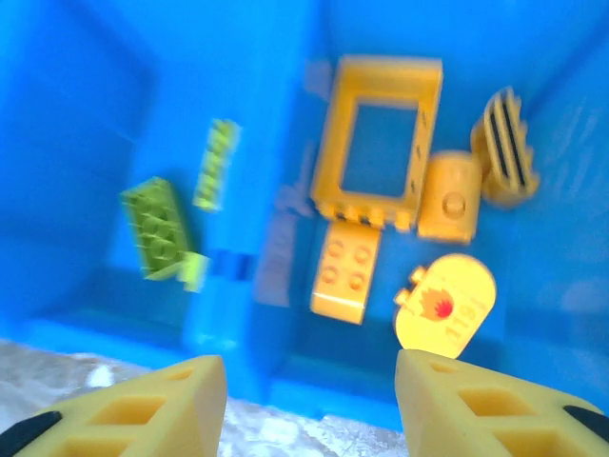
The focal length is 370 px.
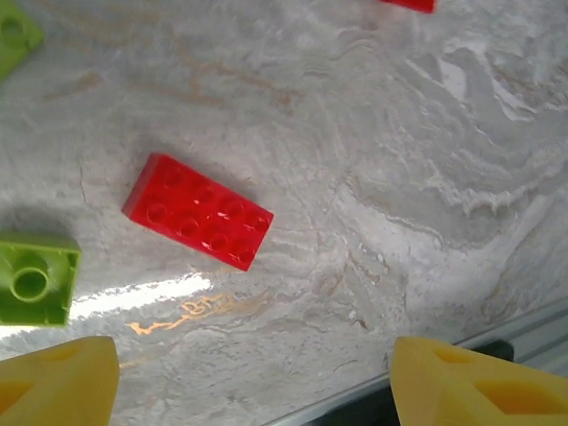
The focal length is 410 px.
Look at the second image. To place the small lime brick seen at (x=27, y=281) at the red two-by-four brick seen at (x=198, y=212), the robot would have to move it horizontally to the right in the image.
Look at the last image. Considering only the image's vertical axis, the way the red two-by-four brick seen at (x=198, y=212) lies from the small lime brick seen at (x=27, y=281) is up.
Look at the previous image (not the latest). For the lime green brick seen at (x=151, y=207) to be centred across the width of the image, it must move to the right.
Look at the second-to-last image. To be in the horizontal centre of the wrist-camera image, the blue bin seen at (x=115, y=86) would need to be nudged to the right.
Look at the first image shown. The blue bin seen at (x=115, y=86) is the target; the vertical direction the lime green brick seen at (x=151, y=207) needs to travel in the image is up.
